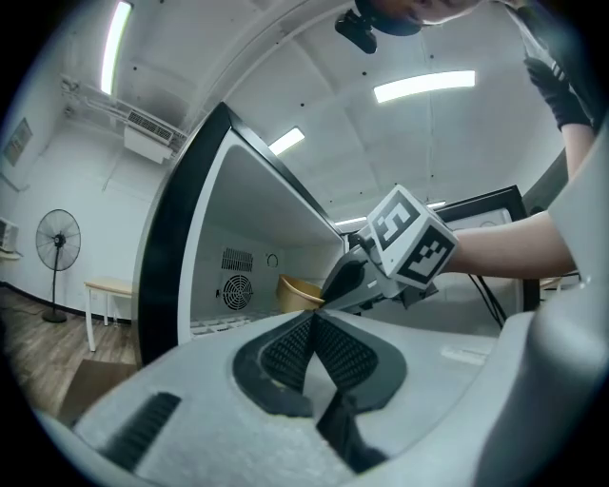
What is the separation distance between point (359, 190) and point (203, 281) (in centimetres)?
448.2

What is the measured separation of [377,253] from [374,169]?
3.847 m

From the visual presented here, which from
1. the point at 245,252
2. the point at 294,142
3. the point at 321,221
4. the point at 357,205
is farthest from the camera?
the point at 357,205

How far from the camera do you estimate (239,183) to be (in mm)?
160

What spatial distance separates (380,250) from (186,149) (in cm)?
18.8

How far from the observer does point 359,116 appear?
1926mm

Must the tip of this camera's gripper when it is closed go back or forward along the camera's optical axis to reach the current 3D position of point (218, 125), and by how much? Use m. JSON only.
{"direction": "back", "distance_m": 0.025}

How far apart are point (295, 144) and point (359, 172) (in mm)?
1737

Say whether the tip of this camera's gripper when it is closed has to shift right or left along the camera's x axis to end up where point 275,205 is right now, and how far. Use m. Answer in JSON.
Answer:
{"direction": "left", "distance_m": 0.058}

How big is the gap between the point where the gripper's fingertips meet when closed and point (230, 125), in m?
0.173

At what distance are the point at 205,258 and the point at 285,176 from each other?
0.748 feet

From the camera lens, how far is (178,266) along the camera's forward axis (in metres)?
0.065

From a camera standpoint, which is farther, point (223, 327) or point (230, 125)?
point (223, 327)

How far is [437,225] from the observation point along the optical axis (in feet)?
0.310

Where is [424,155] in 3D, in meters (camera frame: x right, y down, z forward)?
(2.677, -1.970, 2.427)

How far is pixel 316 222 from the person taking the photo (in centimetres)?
27.9

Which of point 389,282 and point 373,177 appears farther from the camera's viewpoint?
point 373,177

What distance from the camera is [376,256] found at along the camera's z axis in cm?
16.4

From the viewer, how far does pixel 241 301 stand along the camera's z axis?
305 mm

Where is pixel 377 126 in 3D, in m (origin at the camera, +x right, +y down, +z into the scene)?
(1.288, -2.118, 2.069)

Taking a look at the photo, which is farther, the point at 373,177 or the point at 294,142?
the point at 373,177

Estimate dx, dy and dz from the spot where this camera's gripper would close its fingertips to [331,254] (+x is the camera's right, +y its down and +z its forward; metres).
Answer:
(0.063, -0.017, 0.302)

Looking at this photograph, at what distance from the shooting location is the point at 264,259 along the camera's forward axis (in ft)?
1.329

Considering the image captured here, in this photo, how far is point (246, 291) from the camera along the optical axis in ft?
1.070

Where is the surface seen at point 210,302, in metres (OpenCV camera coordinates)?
(-0.194, 0.124, 0.245)

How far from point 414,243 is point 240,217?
0.865ft

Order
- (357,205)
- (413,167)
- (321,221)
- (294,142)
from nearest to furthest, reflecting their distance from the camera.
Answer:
(321,221)
(294,142)
(413,167)
(357,205)
